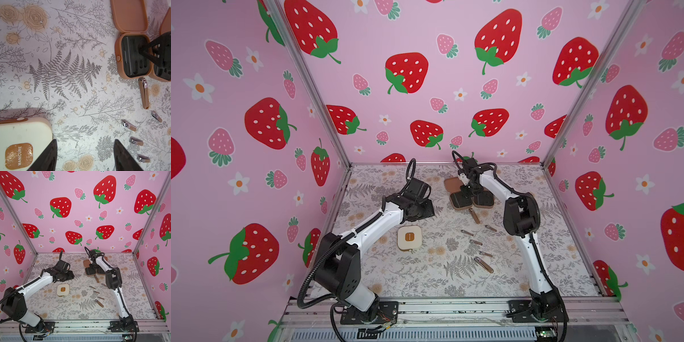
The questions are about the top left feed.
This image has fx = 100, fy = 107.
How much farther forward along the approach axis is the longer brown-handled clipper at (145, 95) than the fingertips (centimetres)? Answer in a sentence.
The remaining forward travel before the fingers are even with the longer brown-handled clipper at (145, 95) is 16.8 centimetres.
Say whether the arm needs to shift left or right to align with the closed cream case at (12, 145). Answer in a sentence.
Relative to the gripper, the closed cream case at (12, 145) is on the left.
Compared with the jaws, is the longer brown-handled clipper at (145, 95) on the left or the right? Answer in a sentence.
From the hand's current position, the longer brown-handled clipper at (145, 95) is to the right.
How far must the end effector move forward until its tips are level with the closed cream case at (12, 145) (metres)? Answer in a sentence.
The remaining forward travel before the fingers are even with the closed cream case at (12, 145) is 0.036 metres.
